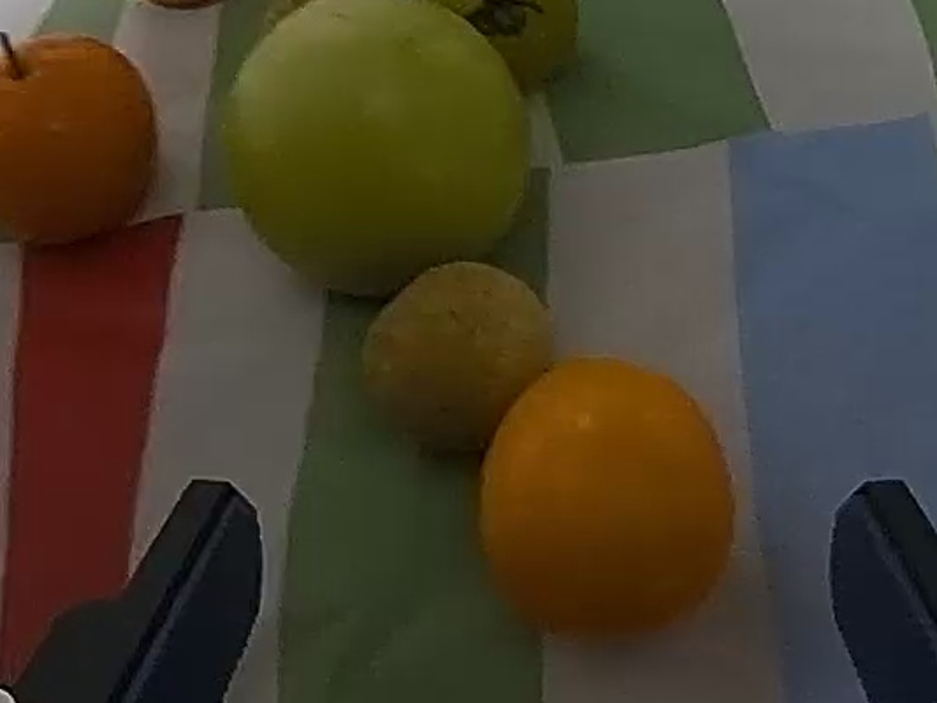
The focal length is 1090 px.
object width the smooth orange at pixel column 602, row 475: 0.032 metres.
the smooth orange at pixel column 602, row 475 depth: 0.128 metres.
